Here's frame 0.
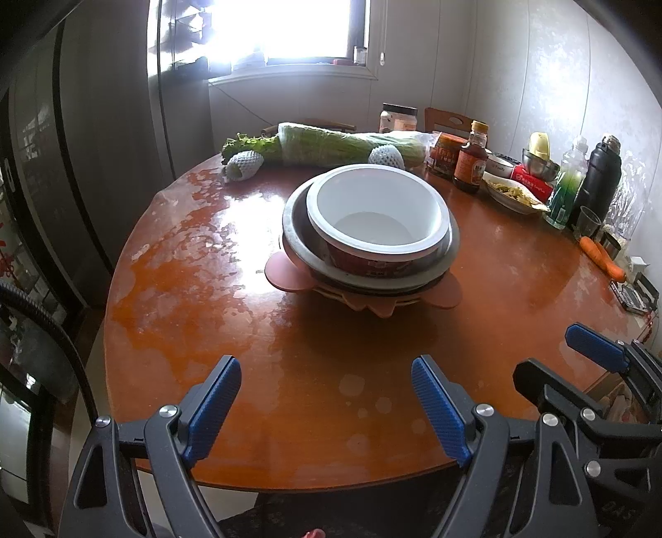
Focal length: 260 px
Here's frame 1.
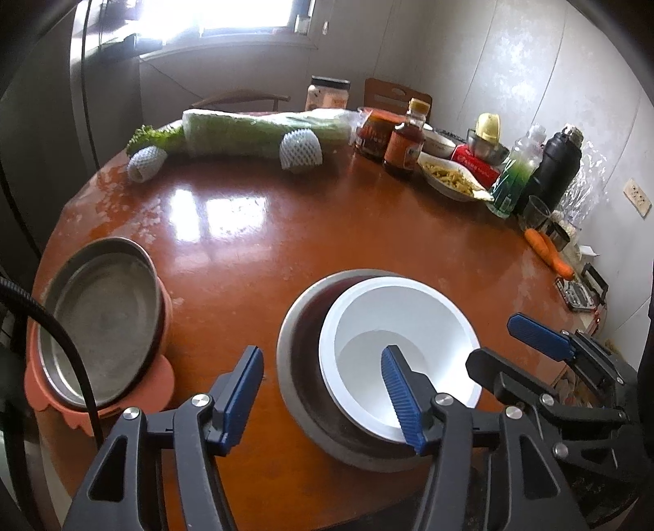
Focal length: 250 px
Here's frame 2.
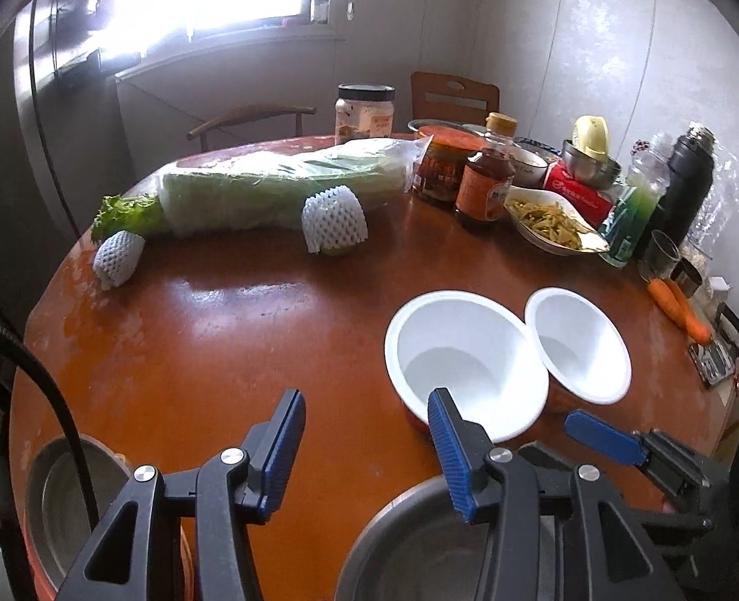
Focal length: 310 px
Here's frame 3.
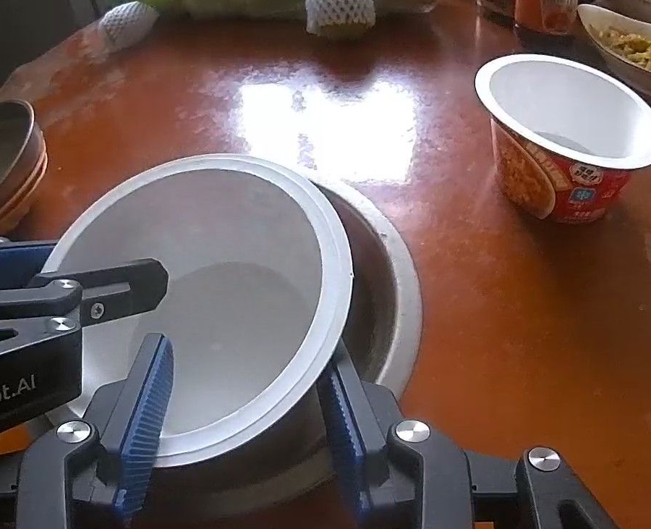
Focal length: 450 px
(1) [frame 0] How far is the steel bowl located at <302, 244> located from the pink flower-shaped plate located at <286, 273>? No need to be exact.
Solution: ~25 mm.
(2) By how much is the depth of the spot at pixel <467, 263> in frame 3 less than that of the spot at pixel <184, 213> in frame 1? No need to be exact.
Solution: 62 mm.
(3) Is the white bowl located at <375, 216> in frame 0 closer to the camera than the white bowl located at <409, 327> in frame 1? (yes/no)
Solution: No.
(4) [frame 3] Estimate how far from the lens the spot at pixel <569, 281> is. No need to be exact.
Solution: ~192 mm.
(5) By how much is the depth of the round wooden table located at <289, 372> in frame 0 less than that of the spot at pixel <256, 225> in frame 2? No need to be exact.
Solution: 160 mm.
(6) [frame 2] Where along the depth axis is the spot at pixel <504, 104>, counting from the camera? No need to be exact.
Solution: ~1052 mm.
